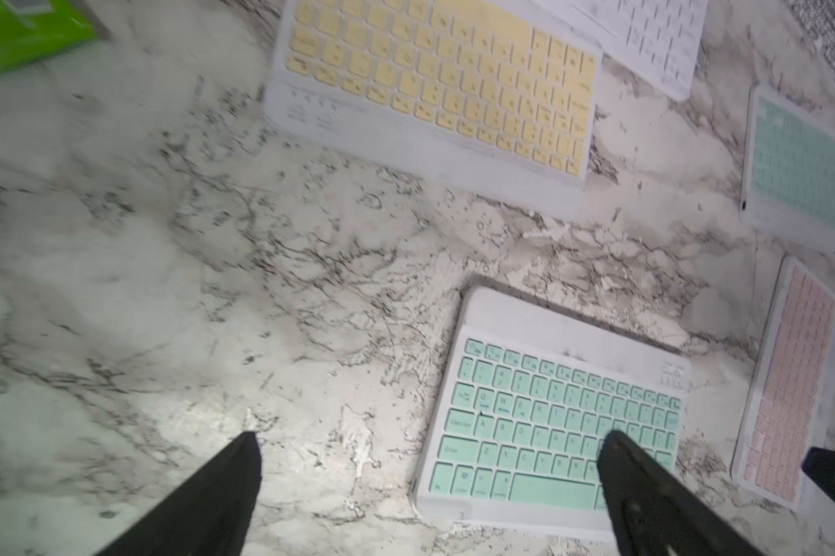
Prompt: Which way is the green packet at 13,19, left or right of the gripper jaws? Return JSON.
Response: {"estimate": "left"}

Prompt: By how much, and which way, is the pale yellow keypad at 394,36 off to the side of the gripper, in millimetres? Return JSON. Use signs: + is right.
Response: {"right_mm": -20}

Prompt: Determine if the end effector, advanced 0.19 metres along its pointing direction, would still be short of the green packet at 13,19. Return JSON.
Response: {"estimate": false}

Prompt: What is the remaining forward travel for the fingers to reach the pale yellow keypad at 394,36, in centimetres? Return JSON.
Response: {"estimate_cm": 21.2}

